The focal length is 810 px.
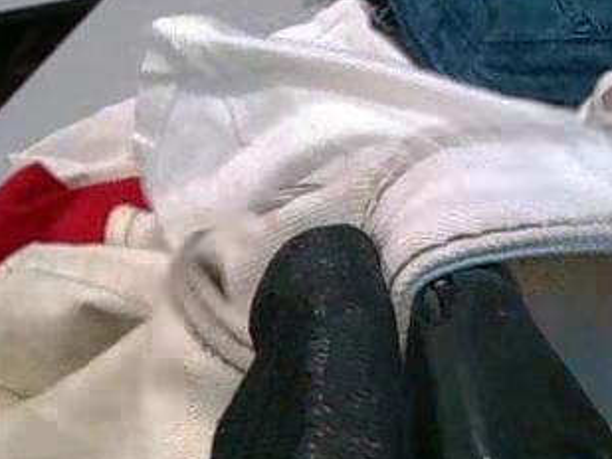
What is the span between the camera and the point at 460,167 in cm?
9.1

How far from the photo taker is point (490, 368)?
0.218 feet

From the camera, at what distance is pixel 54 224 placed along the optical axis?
0.457m

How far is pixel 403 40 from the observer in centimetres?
47.8

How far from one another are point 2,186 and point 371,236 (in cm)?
44.8

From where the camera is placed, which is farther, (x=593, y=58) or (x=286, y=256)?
(x=593, y=58)

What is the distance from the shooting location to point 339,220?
110 mm

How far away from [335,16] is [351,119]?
38.5 centimetres

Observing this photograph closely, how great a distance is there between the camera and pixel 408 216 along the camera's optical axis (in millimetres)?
84

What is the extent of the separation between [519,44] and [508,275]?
14.35 inches

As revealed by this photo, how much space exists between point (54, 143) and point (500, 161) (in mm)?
478

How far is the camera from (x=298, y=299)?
74 mm

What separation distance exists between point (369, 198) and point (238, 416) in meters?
0.044

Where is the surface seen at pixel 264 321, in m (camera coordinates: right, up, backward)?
(-0.004, -0.009, -0.075)

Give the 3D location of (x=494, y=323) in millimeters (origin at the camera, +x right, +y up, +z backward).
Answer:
(16, -8, -71)

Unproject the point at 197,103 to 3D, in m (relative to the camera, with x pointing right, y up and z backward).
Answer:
(-0.025, 0.028, -0.182)

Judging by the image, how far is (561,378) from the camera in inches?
2.61

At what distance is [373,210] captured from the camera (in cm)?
9.5
